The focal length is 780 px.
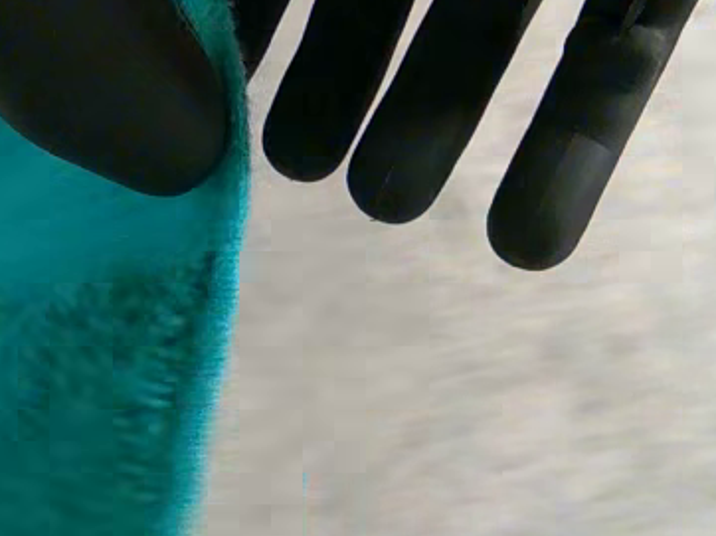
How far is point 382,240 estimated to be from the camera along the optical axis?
591 mm

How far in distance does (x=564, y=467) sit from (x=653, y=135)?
0.895ft

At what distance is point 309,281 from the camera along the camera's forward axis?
57.8 centimetres

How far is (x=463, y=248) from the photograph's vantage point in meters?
0.604

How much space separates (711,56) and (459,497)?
41.2 centimetres

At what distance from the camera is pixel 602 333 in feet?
2.049

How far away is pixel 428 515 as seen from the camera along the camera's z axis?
1.928 ft

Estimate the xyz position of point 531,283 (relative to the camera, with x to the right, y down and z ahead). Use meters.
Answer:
(0.132, 0.012, 0.614)

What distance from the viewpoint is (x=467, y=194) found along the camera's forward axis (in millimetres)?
607

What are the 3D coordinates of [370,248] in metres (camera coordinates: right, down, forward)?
(0.009, -0.015, 0.589)

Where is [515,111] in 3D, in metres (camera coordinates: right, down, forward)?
(0.123, -0.123, 0.619)

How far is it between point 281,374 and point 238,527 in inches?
4.43

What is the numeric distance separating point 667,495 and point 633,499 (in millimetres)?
28

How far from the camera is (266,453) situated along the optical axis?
1.853 ft

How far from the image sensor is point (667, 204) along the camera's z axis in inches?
25.27

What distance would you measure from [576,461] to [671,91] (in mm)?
306

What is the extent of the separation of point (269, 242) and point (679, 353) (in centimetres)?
33.6

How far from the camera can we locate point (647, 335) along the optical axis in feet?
2.076
